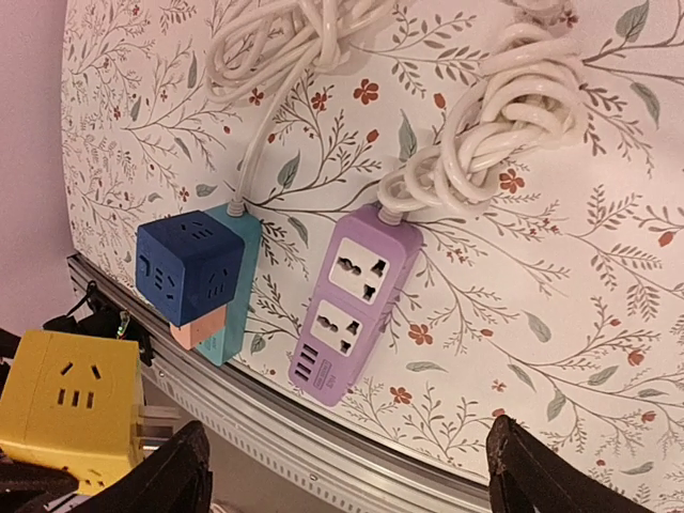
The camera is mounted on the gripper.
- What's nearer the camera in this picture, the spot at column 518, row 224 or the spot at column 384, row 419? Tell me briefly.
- Going with the spot at column 518, row 224.
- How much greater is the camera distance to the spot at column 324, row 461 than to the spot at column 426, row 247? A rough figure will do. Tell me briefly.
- I'd say 5 inches.
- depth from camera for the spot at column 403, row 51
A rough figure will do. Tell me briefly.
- The depth is 8 inches.
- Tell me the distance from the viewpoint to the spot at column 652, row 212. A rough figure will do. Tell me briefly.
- About 6 inches from the camera.
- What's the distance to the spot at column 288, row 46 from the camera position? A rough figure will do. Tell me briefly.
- Estimated at 8 inches.
